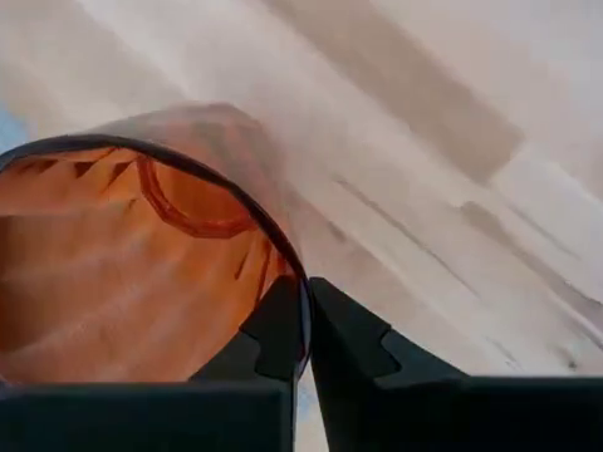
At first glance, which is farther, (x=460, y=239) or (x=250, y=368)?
(x=460, y=239)

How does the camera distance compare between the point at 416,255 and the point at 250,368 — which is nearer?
the point at 250,368

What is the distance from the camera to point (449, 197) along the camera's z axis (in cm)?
20.1

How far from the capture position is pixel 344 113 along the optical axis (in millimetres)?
197

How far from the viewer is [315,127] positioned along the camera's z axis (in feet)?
0.65

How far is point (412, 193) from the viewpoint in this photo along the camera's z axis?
0.20m

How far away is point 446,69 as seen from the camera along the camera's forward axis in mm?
193

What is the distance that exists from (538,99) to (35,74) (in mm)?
247

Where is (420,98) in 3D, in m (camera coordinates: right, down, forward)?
(0.055, -0.059, 0.195)

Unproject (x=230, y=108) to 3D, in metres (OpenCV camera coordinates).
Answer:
(-0.035, -0.058, 0.199)

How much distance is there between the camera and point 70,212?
0.13m

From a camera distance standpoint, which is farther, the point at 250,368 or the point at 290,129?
the point at 290,129

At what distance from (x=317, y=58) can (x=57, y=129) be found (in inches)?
5.51

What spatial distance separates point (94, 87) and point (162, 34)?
0.146 ft

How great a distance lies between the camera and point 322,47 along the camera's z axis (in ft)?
0.64

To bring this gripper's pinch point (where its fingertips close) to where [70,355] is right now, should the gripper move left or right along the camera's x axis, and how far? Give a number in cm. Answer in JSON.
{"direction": "left", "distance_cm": 6.9}

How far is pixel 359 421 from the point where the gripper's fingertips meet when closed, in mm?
48

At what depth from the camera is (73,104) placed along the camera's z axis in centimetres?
20.2

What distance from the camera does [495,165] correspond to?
197 mm

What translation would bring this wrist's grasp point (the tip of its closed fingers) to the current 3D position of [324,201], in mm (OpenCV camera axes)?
(10, -31, 94)

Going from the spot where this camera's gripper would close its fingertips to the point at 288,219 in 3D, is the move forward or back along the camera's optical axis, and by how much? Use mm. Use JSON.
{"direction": "forward", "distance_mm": 95}

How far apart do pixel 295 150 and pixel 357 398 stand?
151mm

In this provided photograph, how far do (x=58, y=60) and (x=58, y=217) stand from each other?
0.12 m

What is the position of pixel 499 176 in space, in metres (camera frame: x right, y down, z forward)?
(0.092, -0.023, 0.198)

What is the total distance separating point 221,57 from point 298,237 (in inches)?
3.80
